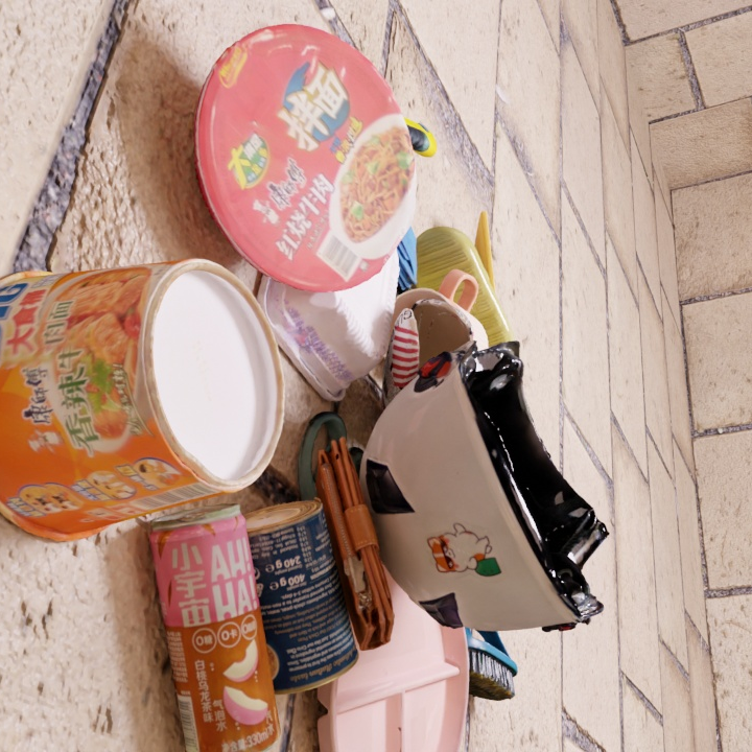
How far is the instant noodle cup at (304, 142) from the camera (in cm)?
71.0
